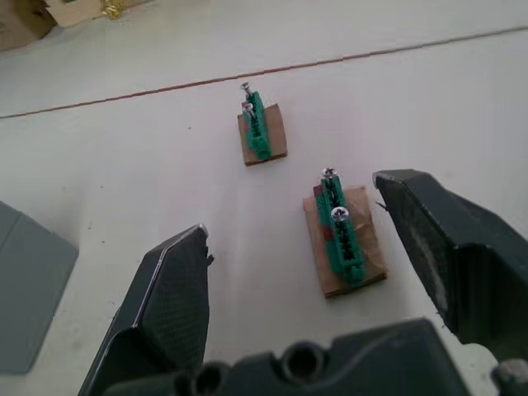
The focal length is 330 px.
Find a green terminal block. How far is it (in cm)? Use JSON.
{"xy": [345, 256], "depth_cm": 12.4}
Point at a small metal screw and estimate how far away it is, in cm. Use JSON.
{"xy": [340, 214], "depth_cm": 13.2}
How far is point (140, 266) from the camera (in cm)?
7.7
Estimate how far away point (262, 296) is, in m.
0.129
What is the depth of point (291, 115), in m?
0.192
